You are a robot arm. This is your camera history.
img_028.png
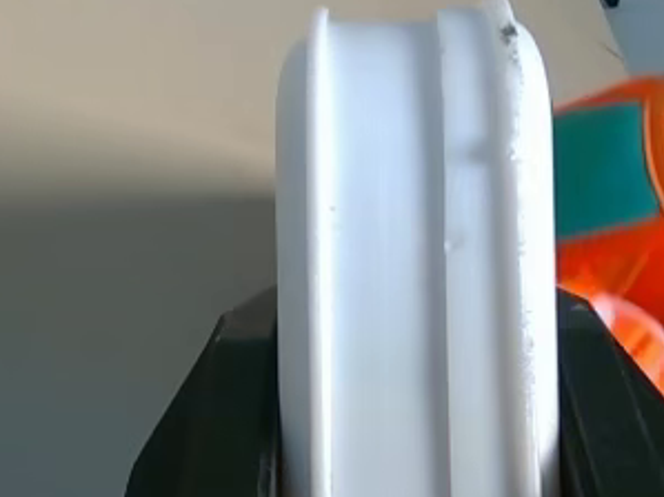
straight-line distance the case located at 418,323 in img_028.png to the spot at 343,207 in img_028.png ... 1.4 cm.
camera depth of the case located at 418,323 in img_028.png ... 8.6 cm.
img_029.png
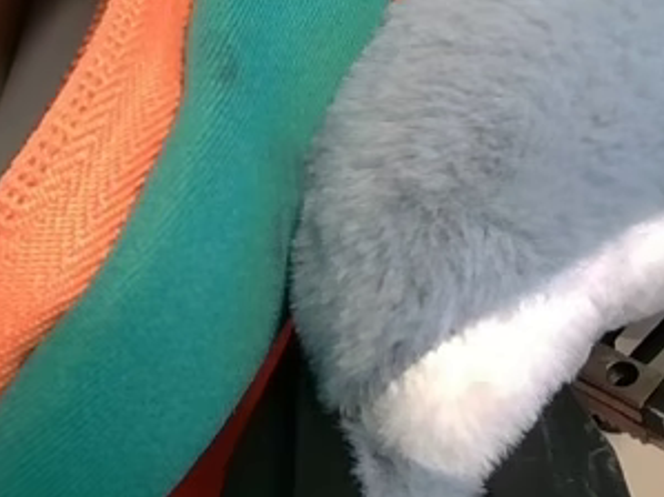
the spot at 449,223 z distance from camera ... 8.3 cm.
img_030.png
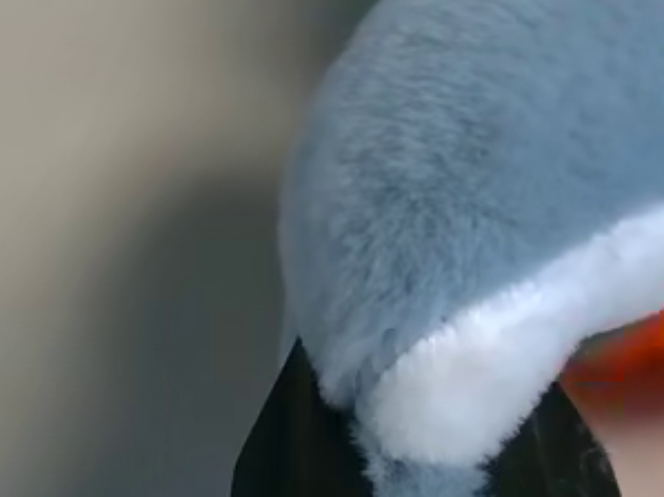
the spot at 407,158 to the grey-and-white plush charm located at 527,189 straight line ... 1.2 cm.
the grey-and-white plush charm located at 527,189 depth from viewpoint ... 8.6 cm.
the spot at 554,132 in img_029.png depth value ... 8.5 cm.
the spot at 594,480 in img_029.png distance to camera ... 7.8 cm.
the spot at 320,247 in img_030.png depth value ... 9.0 cm.
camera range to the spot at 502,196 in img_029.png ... 8.3 cm.
